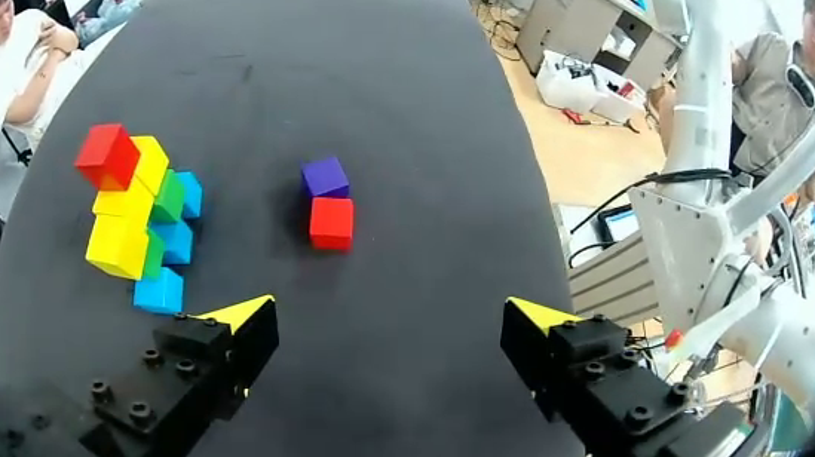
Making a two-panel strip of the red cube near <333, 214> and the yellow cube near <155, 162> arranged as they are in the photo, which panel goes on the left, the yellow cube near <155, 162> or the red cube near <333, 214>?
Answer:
the yellow cube
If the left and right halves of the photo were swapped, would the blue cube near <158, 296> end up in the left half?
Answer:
no
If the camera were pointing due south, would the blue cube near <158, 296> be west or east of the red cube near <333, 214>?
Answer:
east
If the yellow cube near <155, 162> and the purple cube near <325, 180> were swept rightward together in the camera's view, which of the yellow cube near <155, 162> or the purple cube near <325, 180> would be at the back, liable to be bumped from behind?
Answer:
the yellow cube
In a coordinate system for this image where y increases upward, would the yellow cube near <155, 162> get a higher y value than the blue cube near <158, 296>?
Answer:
yes
